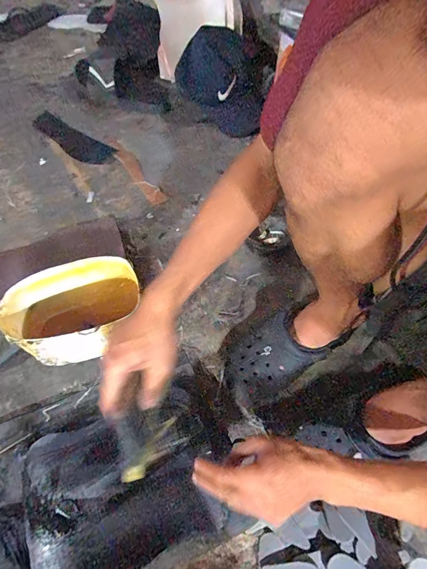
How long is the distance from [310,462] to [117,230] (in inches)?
21.35

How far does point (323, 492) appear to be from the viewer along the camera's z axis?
367 millimetres

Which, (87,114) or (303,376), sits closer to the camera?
(303,376)

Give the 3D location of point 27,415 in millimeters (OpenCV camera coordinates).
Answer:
(-293, 206, 531)

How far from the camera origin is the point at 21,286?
1.671ft

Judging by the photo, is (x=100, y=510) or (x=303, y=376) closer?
(x=100, y=510)

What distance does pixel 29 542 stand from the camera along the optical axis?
1.417 feet

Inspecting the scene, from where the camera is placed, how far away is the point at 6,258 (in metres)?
0.66

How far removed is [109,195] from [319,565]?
745 millimetres

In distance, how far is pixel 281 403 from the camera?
1.722 feet

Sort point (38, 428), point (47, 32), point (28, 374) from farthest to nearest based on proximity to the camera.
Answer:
point (47, 32), point (28, 374), point (38, 428)

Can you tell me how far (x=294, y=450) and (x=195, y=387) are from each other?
210 mm

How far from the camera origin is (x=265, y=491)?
0.37 meters

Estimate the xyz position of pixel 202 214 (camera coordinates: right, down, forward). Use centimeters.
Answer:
(-1.4, -8.8, 42.3)

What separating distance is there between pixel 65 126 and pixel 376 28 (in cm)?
83.1

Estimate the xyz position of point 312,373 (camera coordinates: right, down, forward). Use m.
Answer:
(0.155, 0.139, 0.530)

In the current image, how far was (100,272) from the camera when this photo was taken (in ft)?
1.81

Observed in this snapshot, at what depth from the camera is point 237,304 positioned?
2.097 ft

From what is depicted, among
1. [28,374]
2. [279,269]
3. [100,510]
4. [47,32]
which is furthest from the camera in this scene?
[47,32]

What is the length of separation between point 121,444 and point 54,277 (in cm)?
27.1

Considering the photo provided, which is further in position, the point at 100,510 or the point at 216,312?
the point at 216,312

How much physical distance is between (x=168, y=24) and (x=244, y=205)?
2.469ft

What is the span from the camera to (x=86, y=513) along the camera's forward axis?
44.2cm
